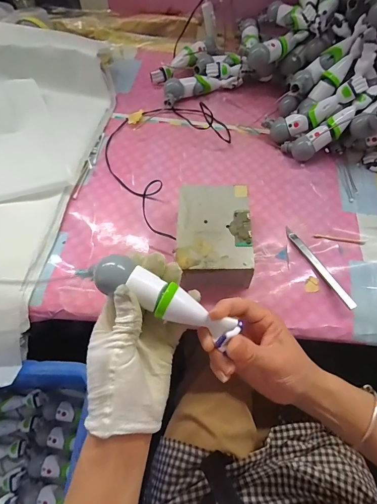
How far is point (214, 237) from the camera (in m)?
0.362
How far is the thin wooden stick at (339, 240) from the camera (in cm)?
42.4
